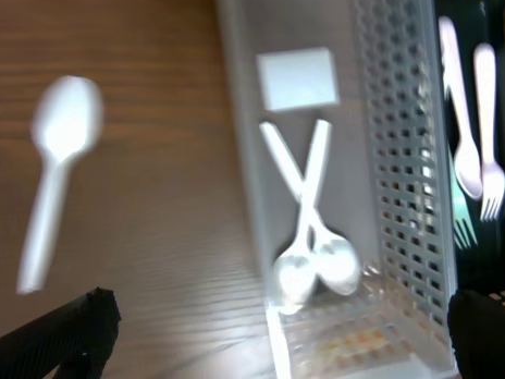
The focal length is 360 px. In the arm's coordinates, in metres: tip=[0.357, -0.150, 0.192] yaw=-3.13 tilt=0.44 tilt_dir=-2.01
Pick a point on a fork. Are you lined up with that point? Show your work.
Fork: pixel (485, 59)
Where the gripper would land: (228, 207)
Gap right in the picture ≈ 0.222 m
Gap up in the picture ≈ 0.129 m
Picture right, in the arm's axes = (cos(yaw), sin(yaw)) = (cos(-3.13), sin(-3.13)) = (-1.000, -0.012)
Picture up, in the arm's axes = (-sin(yaw), cos(yaw)) = (0.012, -1.000)
Move = gap right × picture right + gap up × picture up = 0.222 × (-1.000, -0.012) + 0.129 × (0.012, -1.000) = (-0.220, -0.132) m
Goal = tip + move = (0.357, -0.150) + (-0.220, -0.132) = (0.137, -0.282) m
Length of the move = √((-0.220)² + (-0.132)²) = 0.257 m
Lined up (within 0.02 m)? 0.257 ≥ 0.02, so no
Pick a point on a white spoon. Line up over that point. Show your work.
White spoon: pixel (66, 124)
Where the gripper would land: (228, 207)
Gap right in the picture ≈ -0.122 m
Gap up in the picture ≈ 0.066 m
Picture right, in the arm's axes = (cos(yaw), sin(yaw)) = (cos(-3.13), sin(-3.13)) = (-1.000, -0.012)
Picture up, in the arm's axes = (-sin(yaw), cos(yaw)) = (0.012, -1.000)
Move = gap right × picture right + gap up × picture up = -0.122 × (-1.000, -0.012) + 0.066 × (0.012, -1.000) = (0.123, -0.065) m
Goal = tip + move = (0.357, -0.150) + (0.123, -0.065) = (0.480, -0.215) m
Length of the move = √(0.123² + (-0.065)²) = 0.139 m
Lined up already (within 0.02 m)? 0.139 ≥ 0.02, so no
